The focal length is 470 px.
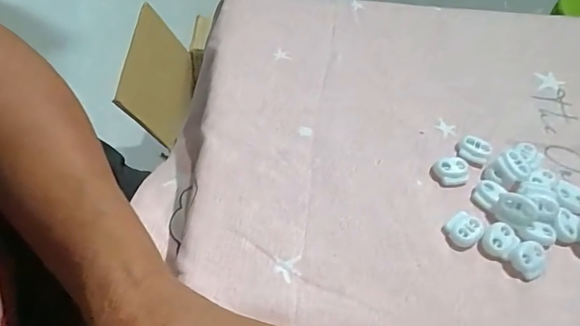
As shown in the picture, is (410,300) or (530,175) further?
(530,175)

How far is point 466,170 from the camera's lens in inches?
11.60

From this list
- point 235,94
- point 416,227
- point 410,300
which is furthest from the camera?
point 235,94

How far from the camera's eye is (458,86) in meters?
0.341

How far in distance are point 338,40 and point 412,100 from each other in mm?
80

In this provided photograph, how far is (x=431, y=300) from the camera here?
24.5 cm

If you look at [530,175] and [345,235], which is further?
[530,175]

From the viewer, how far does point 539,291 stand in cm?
25.3

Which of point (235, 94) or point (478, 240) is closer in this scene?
point (478, 240)

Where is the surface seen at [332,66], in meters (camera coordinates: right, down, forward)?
(0.032, -0.073, 0.352)

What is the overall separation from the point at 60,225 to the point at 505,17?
1.238 feet

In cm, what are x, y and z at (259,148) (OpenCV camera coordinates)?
(-2.0, -0.9, 29.7)

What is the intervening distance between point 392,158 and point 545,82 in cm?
15.4

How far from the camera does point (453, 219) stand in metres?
0.272

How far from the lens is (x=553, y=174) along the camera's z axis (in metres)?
0.299

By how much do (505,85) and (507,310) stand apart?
0.579 feet

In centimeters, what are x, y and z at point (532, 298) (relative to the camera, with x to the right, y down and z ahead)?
(13.1, 7.3, 25.1)

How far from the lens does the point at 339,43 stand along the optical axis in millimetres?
366

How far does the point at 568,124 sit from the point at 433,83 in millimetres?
98

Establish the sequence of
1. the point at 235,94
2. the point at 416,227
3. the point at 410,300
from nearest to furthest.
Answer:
the point at 410,300 < the point at 416,227 < the point at 235,94

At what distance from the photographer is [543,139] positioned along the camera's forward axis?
31.9 centimetres

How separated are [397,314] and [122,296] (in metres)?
0.138

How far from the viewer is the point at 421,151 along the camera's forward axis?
12.02 inches
